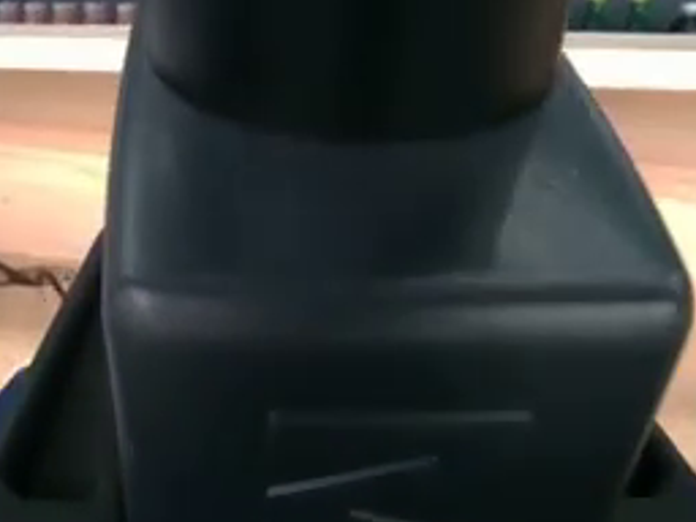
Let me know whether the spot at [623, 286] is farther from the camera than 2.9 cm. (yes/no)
yes

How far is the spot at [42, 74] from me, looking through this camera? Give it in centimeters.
59.8 cm

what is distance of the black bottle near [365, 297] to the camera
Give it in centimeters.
5.7 cm

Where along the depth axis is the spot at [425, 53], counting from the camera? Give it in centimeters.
6.2 cm

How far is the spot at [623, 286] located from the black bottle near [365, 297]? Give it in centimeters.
1.7 cm

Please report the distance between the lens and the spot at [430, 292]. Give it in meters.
0.057 m

